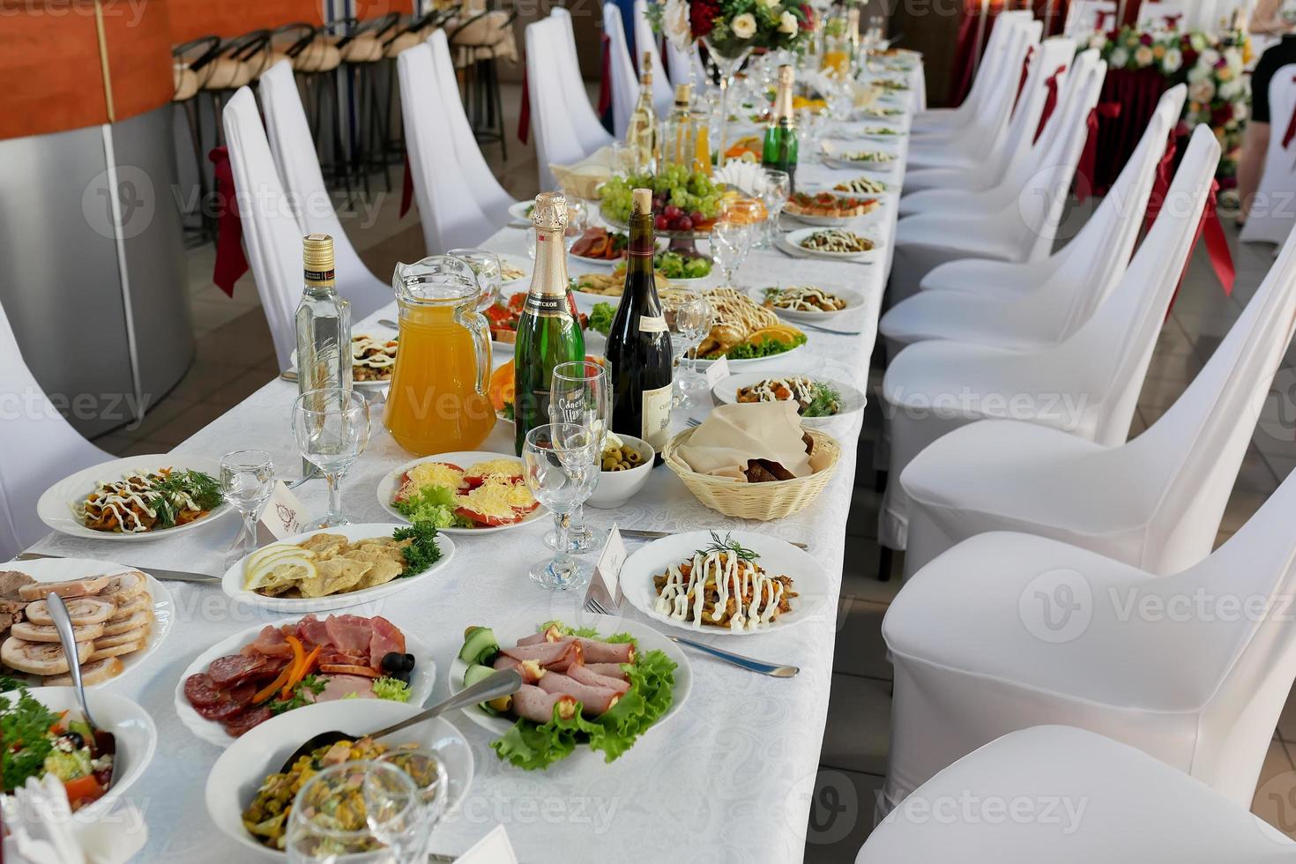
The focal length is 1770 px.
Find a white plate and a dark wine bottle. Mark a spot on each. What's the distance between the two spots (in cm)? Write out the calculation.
White plate: at (250, 636), depth ≈ 154.2 cm
Dark wine bottle: at (642, 339), depth ≈ 190.3 cm
Offset in the image plane ≈ 44.0 cm
Depth offset = 190.3 − 154.2 = 36.1 cm
Distance = √(offset in the image plane² + depth offset²) = √(44.0² + 36.1²) = 56.9 cm
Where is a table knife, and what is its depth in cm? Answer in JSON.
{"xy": [148, 570], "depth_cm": 166.3}
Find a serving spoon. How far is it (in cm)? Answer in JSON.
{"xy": [452, 703], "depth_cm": 142.1}
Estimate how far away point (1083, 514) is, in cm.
229.1
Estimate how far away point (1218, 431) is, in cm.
205.3
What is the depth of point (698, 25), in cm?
313.1
